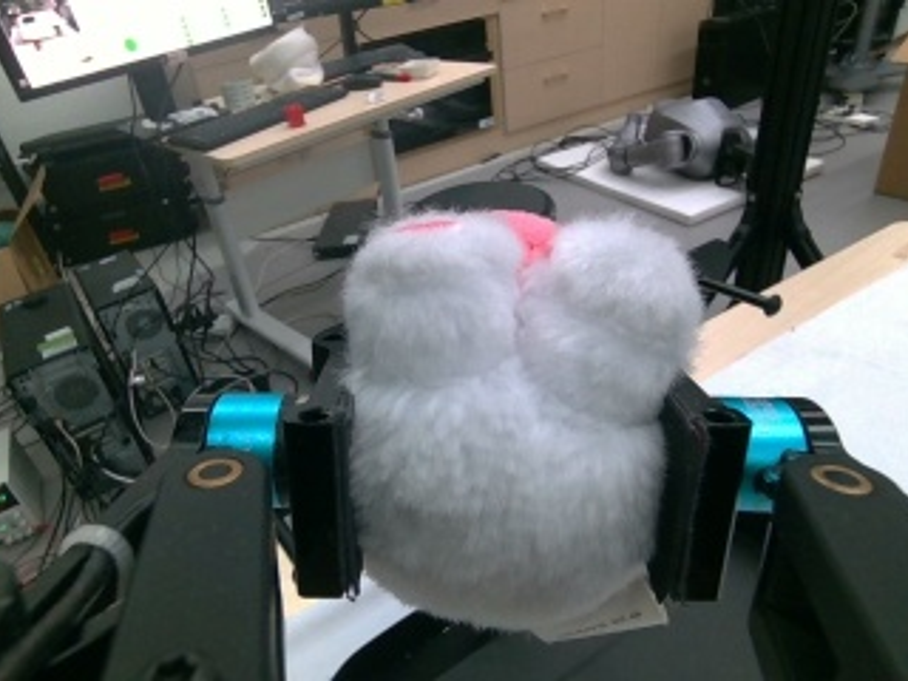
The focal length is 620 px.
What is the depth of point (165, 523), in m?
0.061
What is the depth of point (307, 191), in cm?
182.3
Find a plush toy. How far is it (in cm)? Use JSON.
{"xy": [515, 427], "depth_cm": 7.5}
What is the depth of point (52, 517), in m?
1.324
